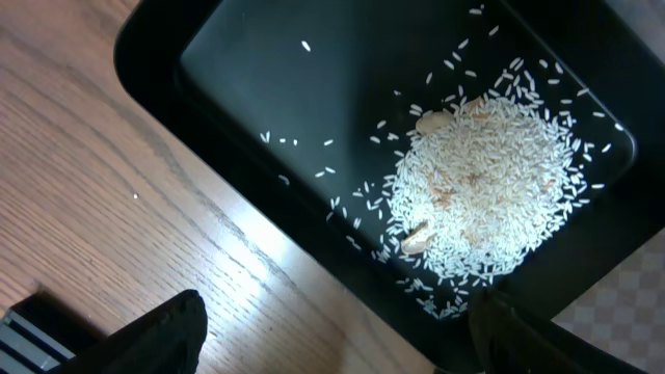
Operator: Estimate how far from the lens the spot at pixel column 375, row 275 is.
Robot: 8.7 in
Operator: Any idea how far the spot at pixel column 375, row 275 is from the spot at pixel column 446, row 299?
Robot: 2.1 in
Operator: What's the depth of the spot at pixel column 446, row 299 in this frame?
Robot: 9.0 in
